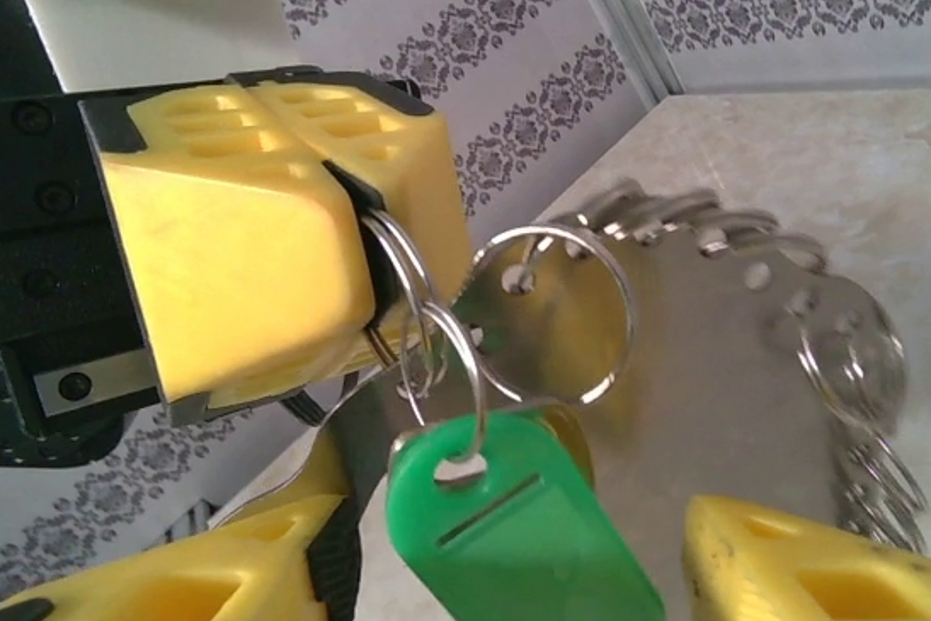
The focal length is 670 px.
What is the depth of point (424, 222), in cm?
9.1
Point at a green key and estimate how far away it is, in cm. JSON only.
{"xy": [513, 545], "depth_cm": 8.1}
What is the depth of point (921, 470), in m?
0.32
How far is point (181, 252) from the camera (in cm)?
8.4
